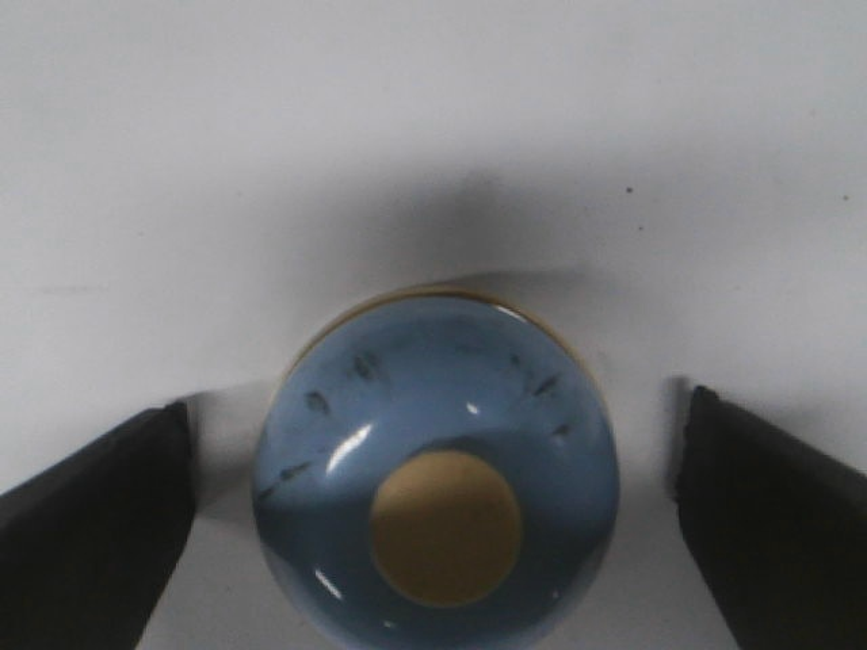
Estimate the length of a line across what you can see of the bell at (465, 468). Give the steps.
Actual span ≈ 5.5 cm
Edges: (255, 468), (617, 468)
Span in the image = 617 - 255 = 362 px
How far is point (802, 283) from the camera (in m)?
0.133
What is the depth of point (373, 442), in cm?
9.3
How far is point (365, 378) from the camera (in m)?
0.097
